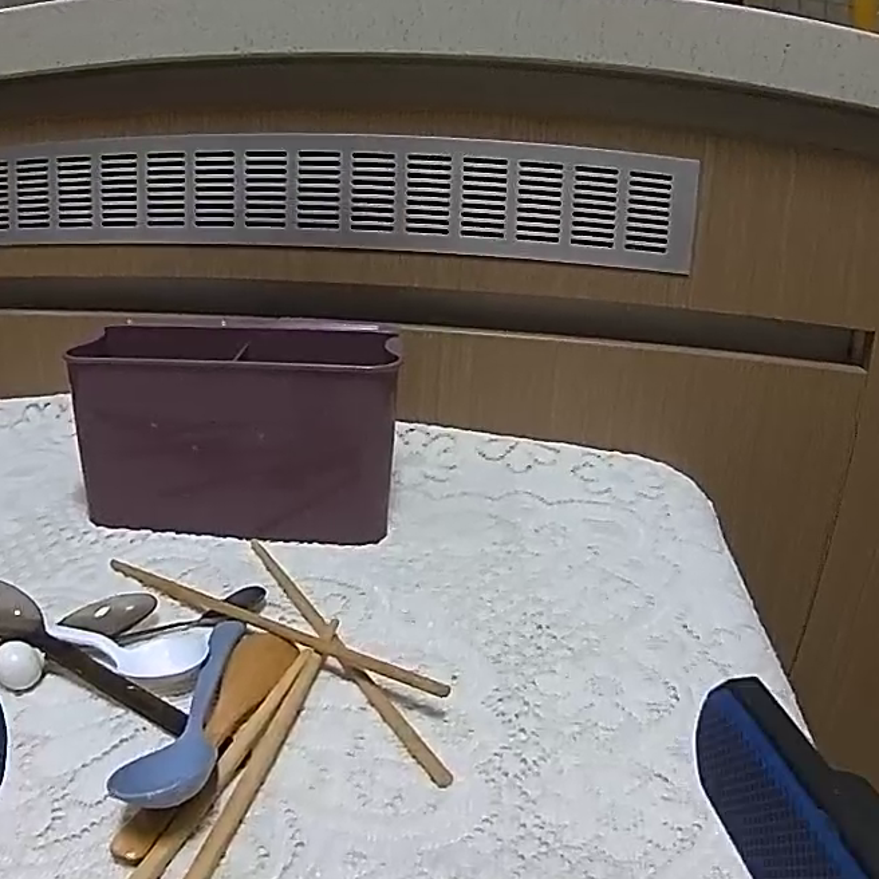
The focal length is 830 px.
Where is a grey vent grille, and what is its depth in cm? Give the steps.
Position in the image: (367, 193)
Edge pixels: (309, 246), (313, 136)
Apparent size = sqrt((313 - 309)^2 + (246 - 136)^2) = 110 px
Physical size ≈ 7.8 cm
Depth = focal length * physical size / apparent size = 830 * 7.8 / 110 = 58.9 cm
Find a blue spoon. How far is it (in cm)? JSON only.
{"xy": [173, 773], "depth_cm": 26.0}
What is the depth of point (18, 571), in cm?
42.2
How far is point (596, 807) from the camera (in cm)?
27.7
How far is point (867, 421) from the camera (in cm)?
53.7
